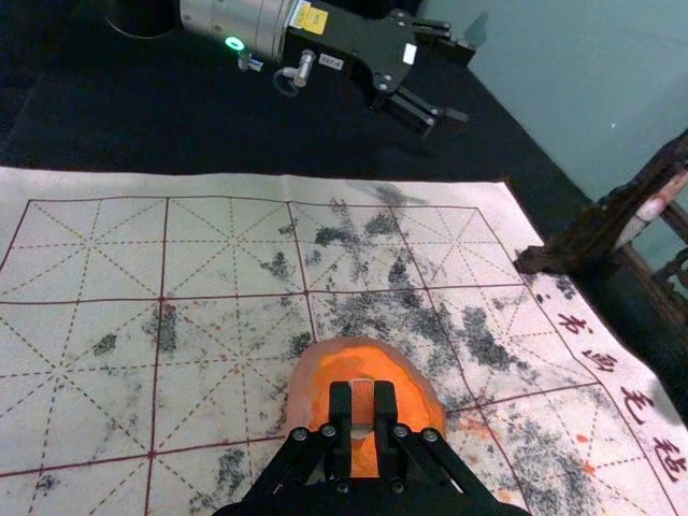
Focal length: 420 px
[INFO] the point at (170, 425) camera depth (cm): 23
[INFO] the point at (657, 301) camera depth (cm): 31
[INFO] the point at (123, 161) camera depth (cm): 36
